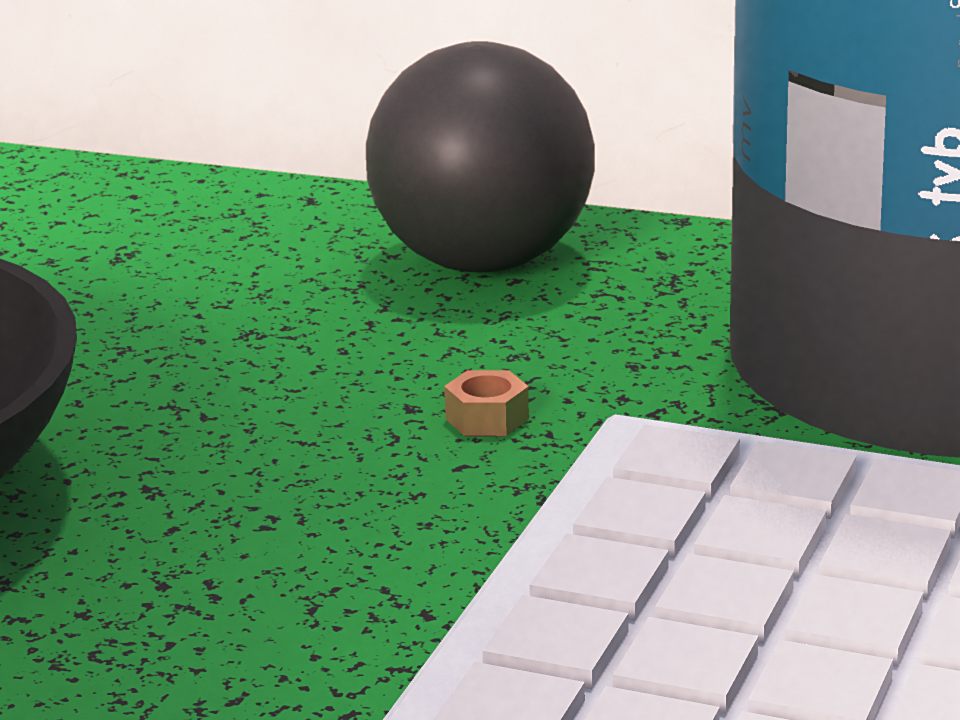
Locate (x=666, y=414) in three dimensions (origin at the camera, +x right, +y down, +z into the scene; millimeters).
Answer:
(33, 10, 464)

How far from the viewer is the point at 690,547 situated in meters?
0.39

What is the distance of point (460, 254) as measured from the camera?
50.7 cm

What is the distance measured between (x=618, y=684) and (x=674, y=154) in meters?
0.58

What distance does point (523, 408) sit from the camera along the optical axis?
0.46m

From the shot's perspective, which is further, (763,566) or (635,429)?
(635,429)

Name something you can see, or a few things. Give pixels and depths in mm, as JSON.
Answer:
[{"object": "ball", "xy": [480, 156], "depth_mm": 495}]

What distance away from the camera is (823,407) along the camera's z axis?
455 mm

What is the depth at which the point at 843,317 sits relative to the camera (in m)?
0.45

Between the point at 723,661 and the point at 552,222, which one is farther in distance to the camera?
the point at 552,222

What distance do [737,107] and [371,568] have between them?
109 mm

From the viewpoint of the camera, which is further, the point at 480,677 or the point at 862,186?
the point at 862,186

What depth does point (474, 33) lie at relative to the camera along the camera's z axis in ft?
3.06

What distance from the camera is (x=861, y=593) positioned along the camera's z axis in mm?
374

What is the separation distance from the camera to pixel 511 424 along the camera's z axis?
1.503 feet

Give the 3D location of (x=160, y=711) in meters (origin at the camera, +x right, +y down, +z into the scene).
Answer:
(-0.047, 0.051, 0.381)

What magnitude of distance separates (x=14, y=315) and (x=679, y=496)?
130 mm

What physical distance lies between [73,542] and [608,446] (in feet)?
0.29
